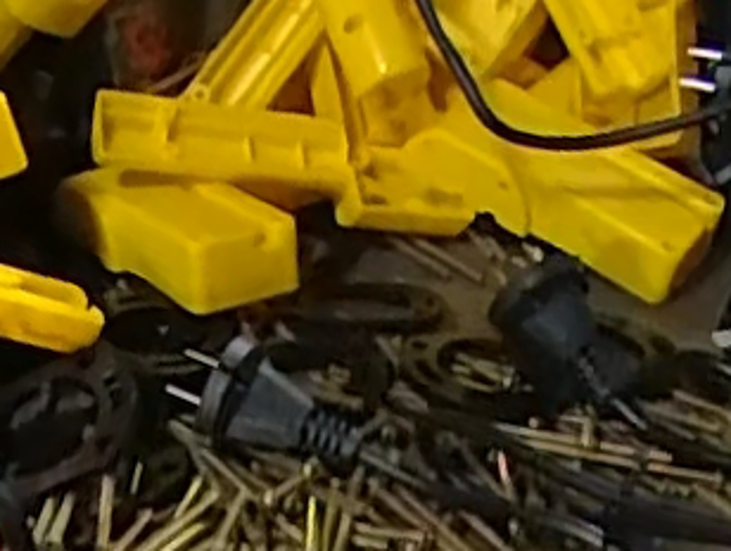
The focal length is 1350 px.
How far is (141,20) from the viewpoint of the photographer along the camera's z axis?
1.715 ft

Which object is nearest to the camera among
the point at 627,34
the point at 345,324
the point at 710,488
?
the point at 710,488

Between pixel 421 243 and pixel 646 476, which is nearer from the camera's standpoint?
pixel 646 476

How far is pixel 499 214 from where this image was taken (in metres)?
0.501

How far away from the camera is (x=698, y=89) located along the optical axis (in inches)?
19.16

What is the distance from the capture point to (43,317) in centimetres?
40.4

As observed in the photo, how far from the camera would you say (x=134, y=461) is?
15.99 inches

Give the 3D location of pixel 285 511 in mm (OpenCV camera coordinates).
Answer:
(-22, 66, 381)

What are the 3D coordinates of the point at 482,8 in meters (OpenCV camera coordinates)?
(0.046, -0.105, 0.529)

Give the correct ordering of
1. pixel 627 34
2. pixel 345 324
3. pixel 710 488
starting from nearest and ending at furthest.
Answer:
pixel 710 488, pixel 345 324, pixel 627 34

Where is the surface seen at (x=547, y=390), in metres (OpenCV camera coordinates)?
(0.056, 0.036, 0.423)

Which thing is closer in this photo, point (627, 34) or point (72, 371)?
point (72, 371)

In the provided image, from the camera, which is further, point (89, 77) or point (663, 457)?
point (89, 77)

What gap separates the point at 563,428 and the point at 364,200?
0.431 ft

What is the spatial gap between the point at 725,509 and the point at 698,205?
130mm

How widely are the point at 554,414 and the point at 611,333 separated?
0.044m

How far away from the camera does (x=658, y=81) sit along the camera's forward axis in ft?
1.676

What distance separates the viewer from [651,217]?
1.567ft

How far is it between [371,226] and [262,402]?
0.137 metres

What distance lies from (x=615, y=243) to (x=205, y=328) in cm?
14.7

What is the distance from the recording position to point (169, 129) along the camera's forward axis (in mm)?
489

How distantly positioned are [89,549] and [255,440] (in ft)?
0.180

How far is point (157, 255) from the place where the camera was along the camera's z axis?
0.459m
